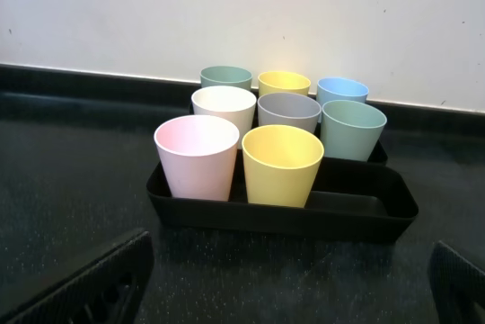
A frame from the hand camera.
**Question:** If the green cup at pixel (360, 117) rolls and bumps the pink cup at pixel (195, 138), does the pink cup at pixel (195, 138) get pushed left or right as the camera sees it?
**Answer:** left

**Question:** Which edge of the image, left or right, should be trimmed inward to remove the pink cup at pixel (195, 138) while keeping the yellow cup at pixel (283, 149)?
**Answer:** left

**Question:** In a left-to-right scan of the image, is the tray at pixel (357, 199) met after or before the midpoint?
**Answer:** after

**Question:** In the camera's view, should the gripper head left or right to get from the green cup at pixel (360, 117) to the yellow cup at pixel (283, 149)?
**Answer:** left

